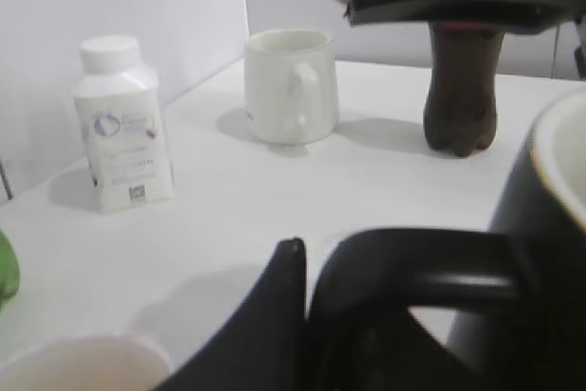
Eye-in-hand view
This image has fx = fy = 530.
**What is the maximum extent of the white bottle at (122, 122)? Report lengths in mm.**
That's around 125 millimetres.

